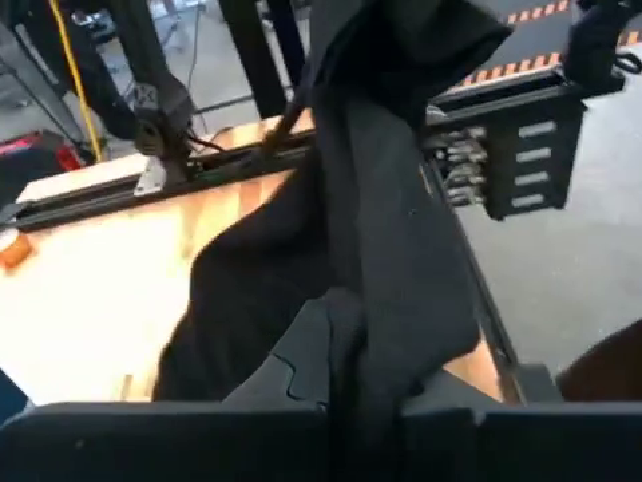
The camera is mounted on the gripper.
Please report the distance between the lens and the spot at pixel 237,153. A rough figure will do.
around 72 centimetres
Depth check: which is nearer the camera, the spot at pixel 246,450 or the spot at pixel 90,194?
the spot at pixel 246,450
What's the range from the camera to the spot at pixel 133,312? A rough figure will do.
around 53 centimetres
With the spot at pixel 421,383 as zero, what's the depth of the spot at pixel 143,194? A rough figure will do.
around 62 centimetres
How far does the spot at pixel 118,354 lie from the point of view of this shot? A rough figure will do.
around 49 centimetres
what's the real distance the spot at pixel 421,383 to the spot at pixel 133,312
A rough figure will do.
around 54 centimetres
